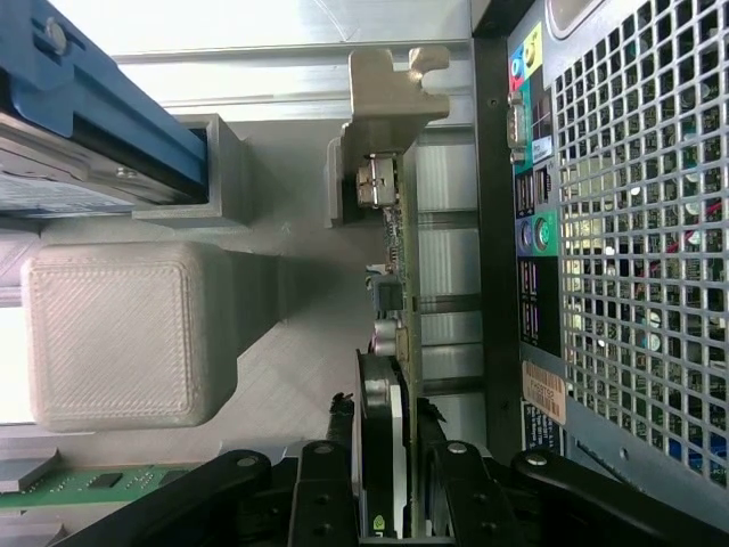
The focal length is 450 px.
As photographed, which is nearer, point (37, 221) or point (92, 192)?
point (92, 192)

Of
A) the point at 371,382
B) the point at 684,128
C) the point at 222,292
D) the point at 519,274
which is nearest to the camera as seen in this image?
the point at 222,292

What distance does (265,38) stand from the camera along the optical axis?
0.675ft

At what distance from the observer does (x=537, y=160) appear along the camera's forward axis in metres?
0.172

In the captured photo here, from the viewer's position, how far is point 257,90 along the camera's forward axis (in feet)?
0.677

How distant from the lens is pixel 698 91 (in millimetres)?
94

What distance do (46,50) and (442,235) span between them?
163 mm

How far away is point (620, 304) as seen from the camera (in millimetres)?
126

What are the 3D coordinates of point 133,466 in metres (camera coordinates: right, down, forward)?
(-0.106, 0.087, 0.205)

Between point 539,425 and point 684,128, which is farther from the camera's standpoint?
point 539,425

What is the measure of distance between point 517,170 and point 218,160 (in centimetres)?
12.2

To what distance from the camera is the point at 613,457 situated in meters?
0.133

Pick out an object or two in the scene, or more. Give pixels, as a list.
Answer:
- gpu [402, 285]

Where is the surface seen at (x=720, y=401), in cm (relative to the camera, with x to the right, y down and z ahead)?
(7.5, 2.6, 9.4)

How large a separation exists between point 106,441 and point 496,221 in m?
0.203

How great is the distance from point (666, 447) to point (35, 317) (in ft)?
0.446

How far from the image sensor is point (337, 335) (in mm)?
207

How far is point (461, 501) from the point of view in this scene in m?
0.082
